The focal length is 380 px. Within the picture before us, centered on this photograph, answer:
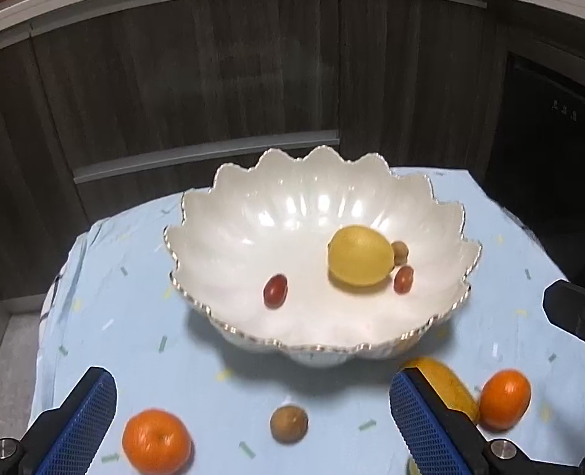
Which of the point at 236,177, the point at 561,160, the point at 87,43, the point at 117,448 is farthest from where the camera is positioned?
the point at 561,160

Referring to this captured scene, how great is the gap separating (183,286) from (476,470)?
0.251m

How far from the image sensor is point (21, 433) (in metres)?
0.635

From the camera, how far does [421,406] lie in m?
0.090

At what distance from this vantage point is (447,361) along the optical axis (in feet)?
0.956

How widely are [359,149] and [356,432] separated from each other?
27.00 inches

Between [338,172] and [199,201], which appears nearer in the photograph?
[199,201]

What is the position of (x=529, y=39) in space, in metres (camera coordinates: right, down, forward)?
(0.509, -0.425, 0.607)

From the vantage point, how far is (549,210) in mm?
684

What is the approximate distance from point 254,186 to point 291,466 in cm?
29.5

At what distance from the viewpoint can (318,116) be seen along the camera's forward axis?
0.767m

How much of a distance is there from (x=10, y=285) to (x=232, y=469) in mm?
958

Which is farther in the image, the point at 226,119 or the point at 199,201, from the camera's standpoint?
the point at 226,119

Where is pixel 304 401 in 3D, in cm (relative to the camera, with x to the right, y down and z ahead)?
(1.1, 12.3, 26.8)

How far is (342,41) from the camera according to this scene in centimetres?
67.3

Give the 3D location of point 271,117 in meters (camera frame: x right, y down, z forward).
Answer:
(-0.038, -0.245, 0.746)

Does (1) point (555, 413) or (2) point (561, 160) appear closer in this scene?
(1) point (555, 413)

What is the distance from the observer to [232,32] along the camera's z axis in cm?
62.2

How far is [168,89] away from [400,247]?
1.761ft

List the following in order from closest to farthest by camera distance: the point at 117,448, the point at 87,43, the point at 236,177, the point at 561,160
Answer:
the point at 117,448
the point at 236,177
the point at 87,43
the point at 561,160

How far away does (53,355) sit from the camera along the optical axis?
277mm

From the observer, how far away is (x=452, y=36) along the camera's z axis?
0.696 metres

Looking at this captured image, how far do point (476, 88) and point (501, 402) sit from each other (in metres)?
0.787
